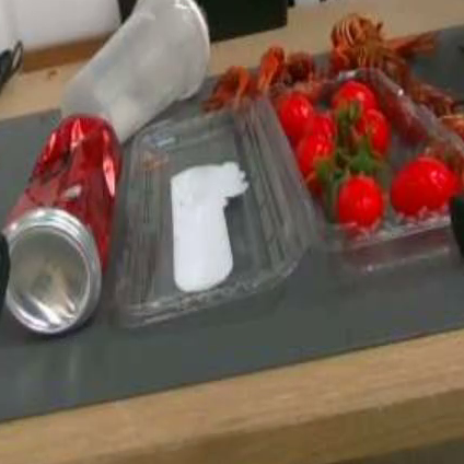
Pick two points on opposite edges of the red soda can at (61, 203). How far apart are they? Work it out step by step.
Physical size ≈ 13.7 cm
Edge pixels: (44, 332), (74, 116)
Size in pixels = √((74 − 44)² + (332 − 116)²) = 218 px
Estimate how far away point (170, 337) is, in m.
0.269
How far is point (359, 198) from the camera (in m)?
0.293
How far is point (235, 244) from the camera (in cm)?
31.5
